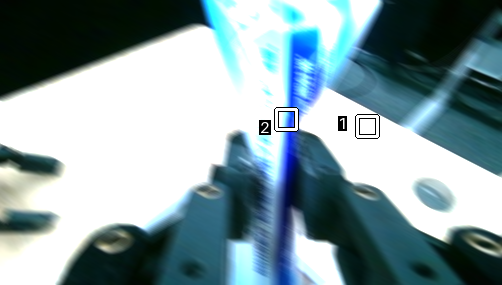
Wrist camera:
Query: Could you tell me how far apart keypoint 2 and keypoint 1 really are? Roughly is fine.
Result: Close to 338 mm.
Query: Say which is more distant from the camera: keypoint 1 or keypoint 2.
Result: That's keypoint 1.
